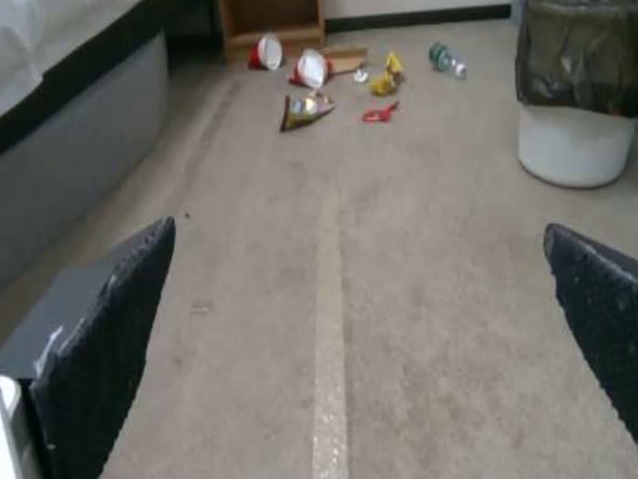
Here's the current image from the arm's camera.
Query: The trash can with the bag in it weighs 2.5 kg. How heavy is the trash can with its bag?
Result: 2.5 kg
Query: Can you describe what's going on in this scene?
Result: Litter, including cups, wrappers and a plastic bottle, is scattered across the far part of a floor. A lined trash can stands on the right, and part of what looks like a bed is on the left. Two dark gripper fingers frame the view in the foreground.
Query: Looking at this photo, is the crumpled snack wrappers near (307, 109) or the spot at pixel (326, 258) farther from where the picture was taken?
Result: I'd go with the crumpled snack wrappers near (307, 109).
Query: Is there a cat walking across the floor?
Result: No, there isn't.
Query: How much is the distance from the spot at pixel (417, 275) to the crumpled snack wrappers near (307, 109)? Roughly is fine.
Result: That's roughly 0.64 m.
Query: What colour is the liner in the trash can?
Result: Black
